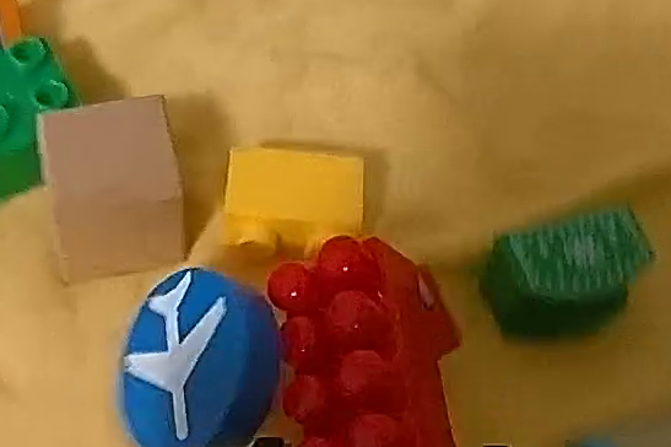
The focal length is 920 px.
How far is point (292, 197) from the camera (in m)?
0.208
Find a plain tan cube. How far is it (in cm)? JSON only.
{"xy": [114, 187], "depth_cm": 18.9}
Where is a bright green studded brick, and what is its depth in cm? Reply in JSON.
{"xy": [4, 113], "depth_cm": 19.9}
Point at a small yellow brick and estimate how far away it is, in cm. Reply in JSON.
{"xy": [292, 193], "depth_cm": 20.9}
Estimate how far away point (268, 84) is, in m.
0.244
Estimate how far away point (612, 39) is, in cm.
27.9
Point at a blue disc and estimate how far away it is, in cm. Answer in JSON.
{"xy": [196, 365], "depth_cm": 16.1}
